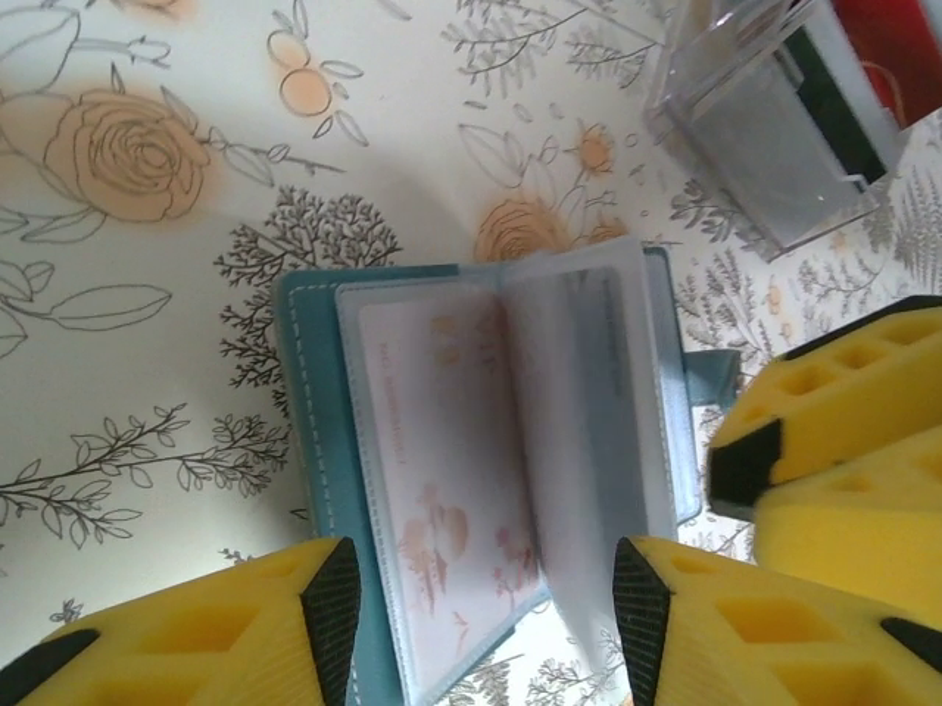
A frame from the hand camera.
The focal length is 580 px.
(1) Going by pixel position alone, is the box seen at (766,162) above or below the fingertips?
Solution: above
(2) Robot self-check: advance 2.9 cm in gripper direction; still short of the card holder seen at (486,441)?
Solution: yes
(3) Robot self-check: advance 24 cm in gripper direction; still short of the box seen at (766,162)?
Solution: no
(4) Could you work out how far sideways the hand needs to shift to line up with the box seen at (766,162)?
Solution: 11.6 cm right
